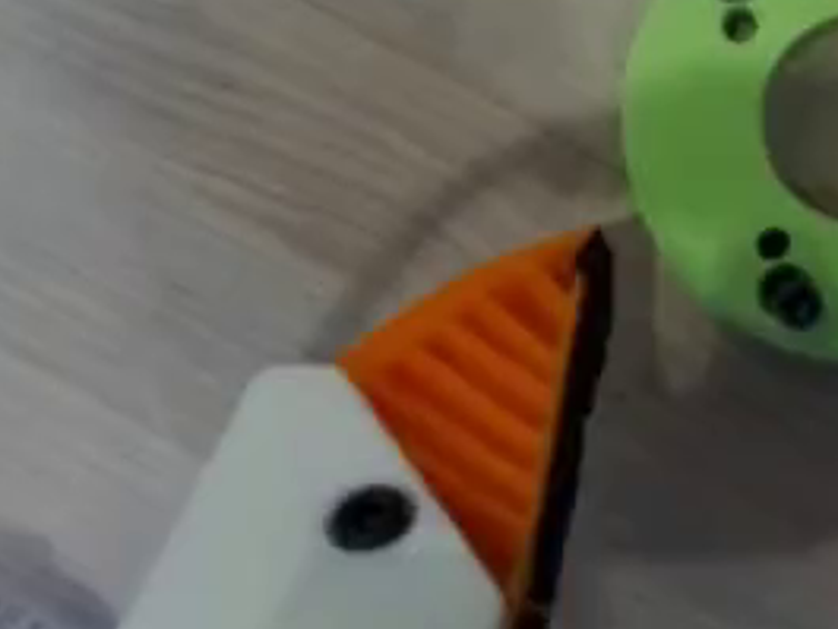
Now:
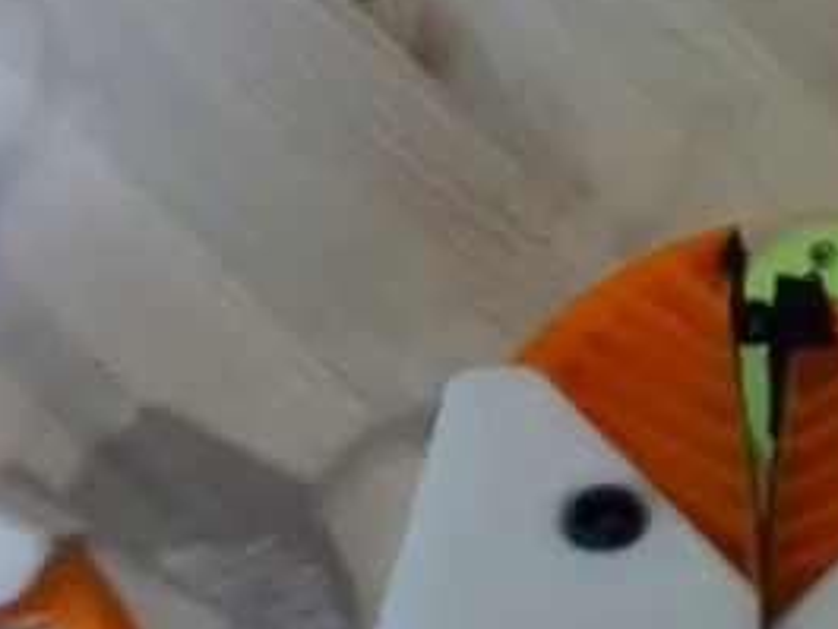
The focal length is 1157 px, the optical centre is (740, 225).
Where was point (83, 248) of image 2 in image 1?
out of view
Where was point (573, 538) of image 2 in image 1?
on the gripper
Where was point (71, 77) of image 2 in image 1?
out of view
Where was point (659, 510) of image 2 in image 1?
on the gripper
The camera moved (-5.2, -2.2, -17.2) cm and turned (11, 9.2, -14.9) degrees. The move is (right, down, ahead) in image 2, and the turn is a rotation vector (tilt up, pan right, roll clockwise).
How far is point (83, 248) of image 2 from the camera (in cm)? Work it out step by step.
Match in image 1: out of view, so can't triangulate
Depth: about 36.0 cm
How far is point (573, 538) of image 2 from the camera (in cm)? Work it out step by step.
Match in image 1: it moves with the camera, so can't triangulate
Depth: about 14.0 cm
